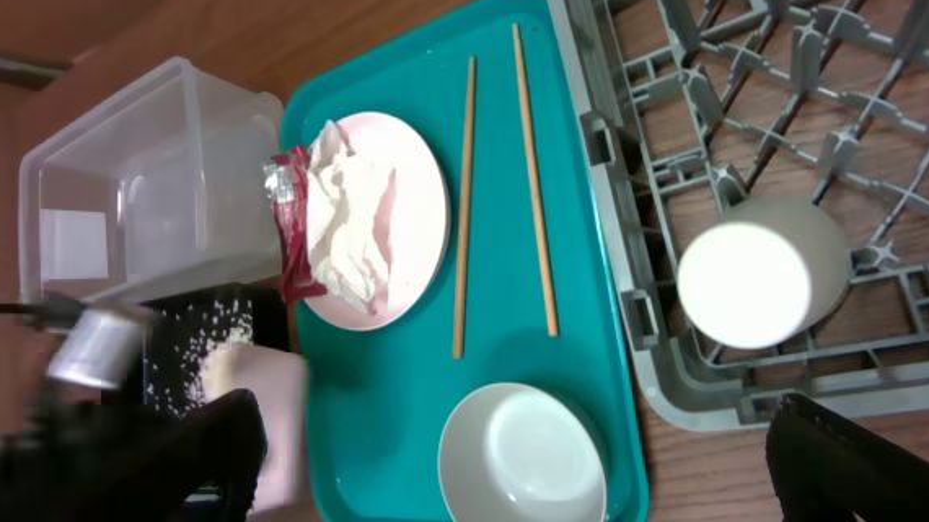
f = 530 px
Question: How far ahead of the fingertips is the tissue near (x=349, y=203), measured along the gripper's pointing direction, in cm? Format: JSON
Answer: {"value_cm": 35.0}

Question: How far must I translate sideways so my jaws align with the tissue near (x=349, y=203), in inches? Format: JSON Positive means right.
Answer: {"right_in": -5.7}

